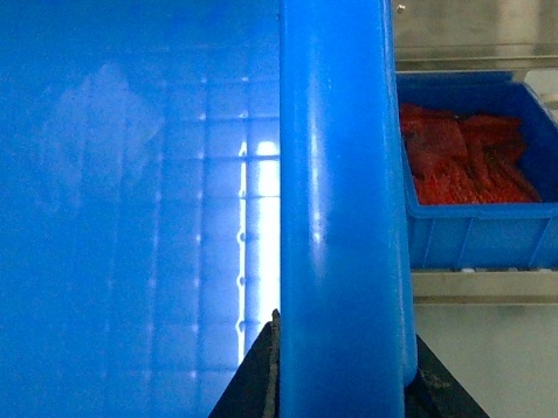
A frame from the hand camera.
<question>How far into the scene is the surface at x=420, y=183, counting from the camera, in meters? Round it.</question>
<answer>The estimated depth of the surface at x=420, y=183 from the camera is 1.04 meters.</answer>
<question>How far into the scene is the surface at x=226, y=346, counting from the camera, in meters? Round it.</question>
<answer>The estimated depth of the surface at x=226, y=346 from the camera is 0.22 meters.</answer>
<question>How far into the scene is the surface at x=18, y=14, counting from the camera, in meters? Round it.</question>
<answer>The estimated depth of the surface at x=18, y=14 from the camera is 0.28 meters.</answer>
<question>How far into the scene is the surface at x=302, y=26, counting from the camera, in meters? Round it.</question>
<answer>The estimated depth of the surface at x=302, y=26 from the camera is 0.08 meters.</answer>
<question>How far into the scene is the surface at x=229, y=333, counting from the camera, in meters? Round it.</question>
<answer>The estimated depth of the surface at x=229, y=333 from the camera is 0.22 meters.</answer>
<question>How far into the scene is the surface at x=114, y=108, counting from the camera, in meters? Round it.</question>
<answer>The estimated depth of the surface at x=114, y=108 from the camera is 0.26 meters.</answer>
